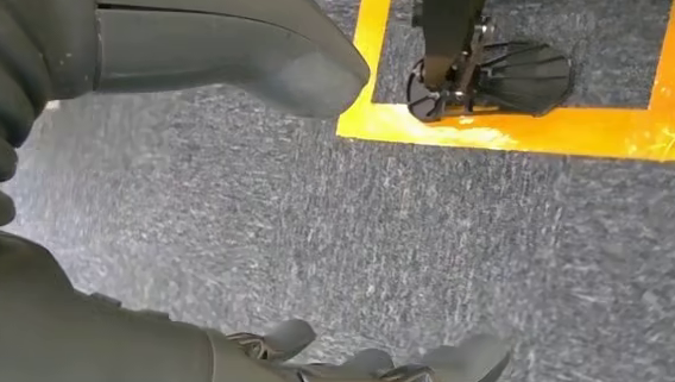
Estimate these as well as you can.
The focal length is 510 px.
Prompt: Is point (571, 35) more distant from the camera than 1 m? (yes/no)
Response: No

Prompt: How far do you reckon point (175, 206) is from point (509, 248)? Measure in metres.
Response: 0.797 m

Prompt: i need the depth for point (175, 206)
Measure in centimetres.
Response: 121.8 cm

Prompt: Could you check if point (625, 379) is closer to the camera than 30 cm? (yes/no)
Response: No

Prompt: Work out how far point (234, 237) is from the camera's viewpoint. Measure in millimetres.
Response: 1081 mm

